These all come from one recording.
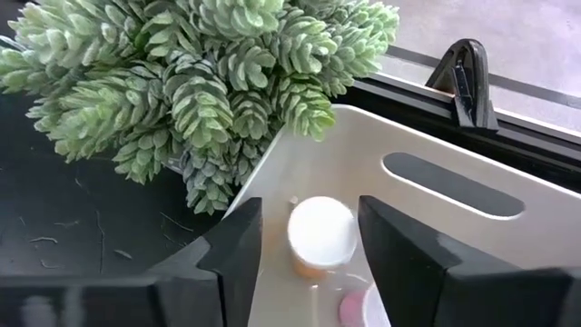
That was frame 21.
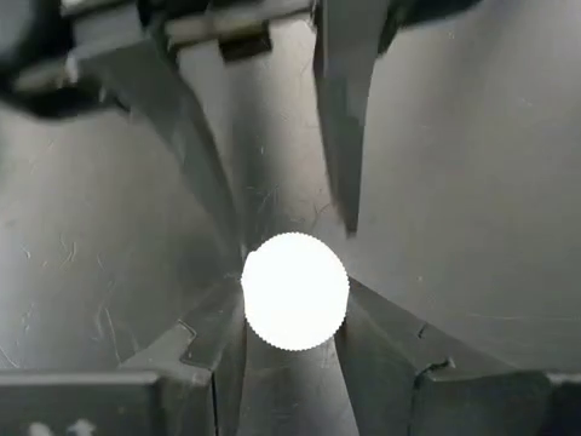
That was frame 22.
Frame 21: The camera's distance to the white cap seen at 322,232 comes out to 0.102m.
